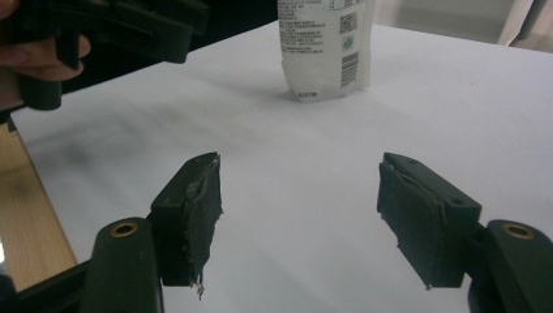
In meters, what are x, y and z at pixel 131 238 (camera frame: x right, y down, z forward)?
(-0.033, 0.018, 0.064)

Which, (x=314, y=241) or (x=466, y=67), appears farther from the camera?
(x=466, y=67)

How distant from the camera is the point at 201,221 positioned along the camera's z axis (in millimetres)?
78

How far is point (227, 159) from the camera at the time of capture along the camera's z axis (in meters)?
0.24

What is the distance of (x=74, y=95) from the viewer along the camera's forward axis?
1.150ft

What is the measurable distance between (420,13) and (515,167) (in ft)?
5.32

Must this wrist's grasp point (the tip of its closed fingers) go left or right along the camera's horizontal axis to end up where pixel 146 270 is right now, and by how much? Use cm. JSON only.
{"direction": "left", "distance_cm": 3.4}

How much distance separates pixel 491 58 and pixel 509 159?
199 millimetres

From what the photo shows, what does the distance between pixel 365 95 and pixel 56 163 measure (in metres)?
0.30

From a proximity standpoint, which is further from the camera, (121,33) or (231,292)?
(121,33)

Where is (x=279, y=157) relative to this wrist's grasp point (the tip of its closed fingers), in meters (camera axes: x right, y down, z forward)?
(-0.006, -0.006, 0.124)

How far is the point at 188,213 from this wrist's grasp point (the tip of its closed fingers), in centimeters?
5.3

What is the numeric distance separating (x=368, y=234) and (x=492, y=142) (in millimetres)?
143

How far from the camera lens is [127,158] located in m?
0.25

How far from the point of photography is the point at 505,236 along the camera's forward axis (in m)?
0.06

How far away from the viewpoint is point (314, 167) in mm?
224

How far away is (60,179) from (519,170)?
359mm

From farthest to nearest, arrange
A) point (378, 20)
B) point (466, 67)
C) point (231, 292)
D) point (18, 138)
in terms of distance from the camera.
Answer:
point (378, 20) > point (466, 67) > point (18, 138) > point (231, 292)

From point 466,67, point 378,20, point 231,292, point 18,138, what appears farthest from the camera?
point 378,20

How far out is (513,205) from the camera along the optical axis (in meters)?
0.18

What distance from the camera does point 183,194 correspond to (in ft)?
0.24

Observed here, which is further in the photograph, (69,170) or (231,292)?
(69,170)

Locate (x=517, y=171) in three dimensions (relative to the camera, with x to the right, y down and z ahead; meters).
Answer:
(0.175, 0.011, 0.204)

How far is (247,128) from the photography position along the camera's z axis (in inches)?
10.64

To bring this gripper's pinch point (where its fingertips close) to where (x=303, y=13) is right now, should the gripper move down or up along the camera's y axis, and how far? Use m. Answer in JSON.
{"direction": "up", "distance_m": 0.131}

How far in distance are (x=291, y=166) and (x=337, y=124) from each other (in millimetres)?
69

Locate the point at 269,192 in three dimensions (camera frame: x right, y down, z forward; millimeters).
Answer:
(-5, 26, 208)
